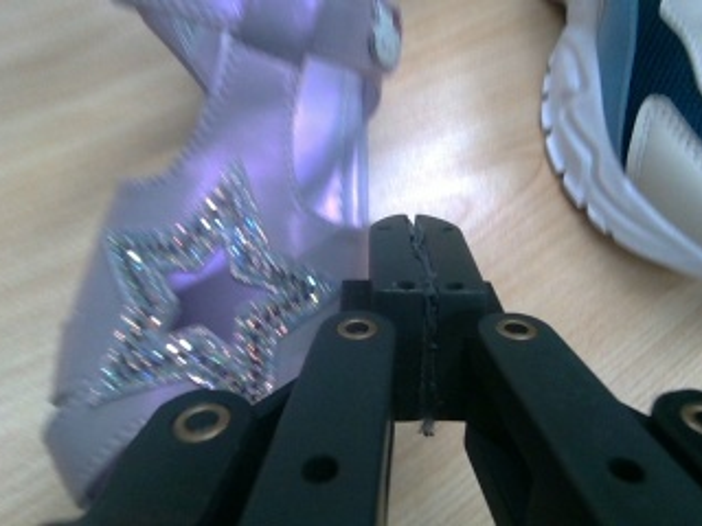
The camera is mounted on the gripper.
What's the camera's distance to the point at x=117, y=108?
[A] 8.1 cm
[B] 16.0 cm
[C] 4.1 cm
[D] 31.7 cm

B

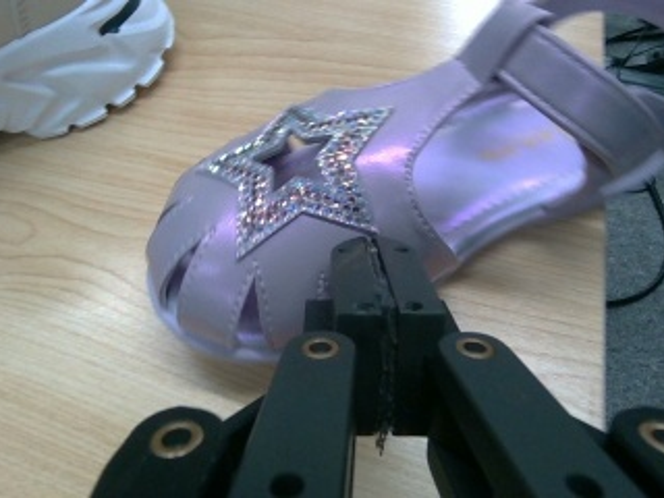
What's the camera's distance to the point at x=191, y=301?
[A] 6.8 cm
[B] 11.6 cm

B

